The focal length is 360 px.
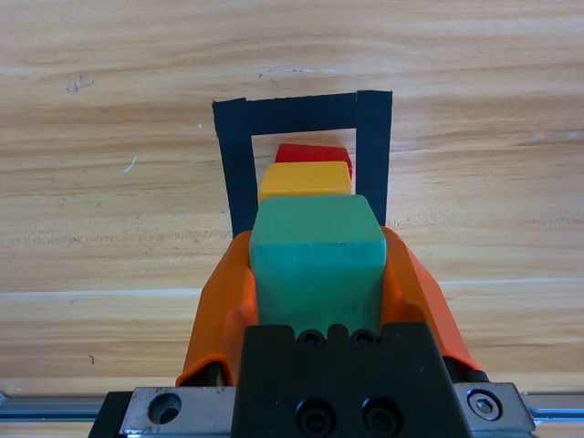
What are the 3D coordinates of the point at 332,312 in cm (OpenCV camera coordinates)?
(1.4, 3.0, 11.8)

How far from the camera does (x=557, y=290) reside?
252 mm

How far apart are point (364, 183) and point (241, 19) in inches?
4.56

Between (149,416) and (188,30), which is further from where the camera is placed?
(188,30)

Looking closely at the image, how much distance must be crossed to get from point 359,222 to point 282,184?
4.3 cm

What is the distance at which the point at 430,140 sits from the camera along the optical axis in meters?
0.211

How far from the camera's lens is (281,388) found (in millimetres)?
67

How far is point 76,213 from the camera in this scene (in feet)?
0.797

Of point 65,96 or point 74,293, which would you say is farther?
point 74,293

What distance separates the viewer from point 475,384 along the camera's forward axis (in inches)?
2.97

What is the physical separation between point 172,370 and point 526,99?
32.1cm

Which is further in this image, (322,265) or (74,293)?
(74,293)

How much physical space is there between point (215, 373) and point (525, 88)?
21.5 centimetres

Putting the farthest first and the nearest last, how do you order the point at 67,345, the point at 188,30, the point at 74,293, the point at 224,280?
the point at 67,345 > the point at 74,293 > the point at 188,30 > the point at 224,280

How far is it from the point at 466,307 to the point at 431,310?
0.194 m

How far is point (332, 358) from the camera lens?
0.072 m

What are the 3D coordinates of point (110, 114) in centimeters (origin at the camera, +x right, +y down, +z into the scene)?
(-10.8, -6.4, 21.3)

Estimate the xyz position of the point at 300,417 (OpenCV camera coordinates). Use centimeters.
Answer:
(0.2, 3.5, 6.4)

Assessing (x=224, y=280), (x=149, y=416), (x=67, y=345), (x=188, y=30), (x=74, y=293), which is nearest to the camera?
(x=149, y=416)

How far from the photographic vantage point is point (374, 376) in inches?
2.69

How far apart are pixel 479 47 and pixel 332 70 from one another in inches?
3.08

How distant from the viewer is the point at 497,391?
0.243ft

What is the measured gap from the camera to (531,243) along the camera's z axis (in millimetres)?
236
